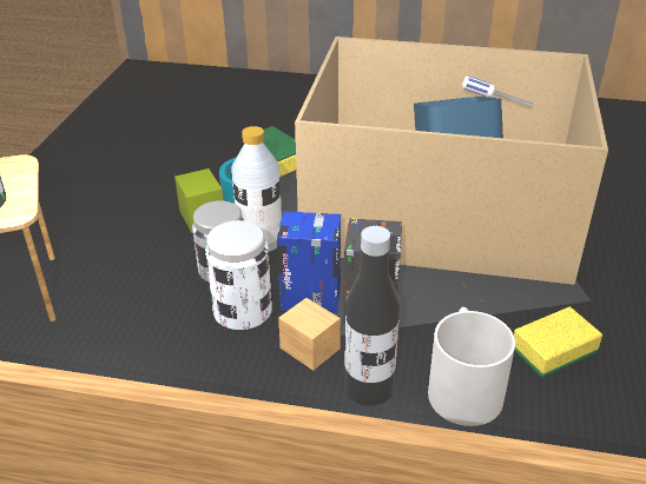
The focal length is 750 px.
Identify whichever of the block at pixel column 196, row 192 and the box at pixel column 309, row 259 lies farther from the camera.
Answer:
The block, by depth.
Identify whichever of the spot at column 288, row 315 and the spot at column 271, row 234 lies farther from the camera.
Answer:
The spot at column 271, row 234, by depth.
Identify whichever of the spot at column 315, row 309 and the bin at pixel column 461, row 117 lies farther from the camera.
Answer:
The bin at pixel column 461, row 117, by depth.
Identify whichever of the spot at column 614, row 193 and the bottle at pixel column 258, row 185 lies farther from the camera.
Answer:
The spot at column 614, row 193, by depth.
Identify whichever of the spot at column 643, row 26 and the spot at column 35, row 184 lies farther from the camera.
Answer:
The spot at column 643, row 26, by depth.
